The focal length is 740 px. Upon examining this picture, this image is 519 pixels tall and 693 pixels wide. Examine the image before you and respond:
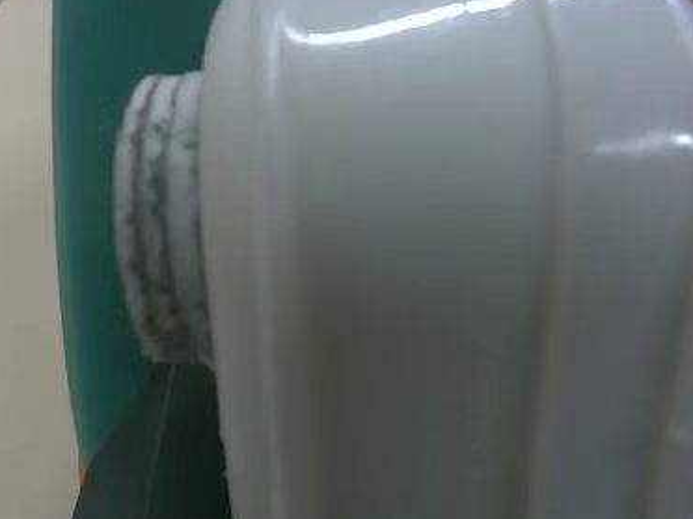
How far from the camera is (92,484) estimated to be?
6.4 centimetres

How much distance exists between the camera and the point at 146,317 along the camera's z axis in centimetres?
6.0

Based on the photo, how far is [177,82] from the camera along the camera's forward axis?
6.3 cm

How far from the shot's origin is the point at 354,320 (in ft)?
0.191
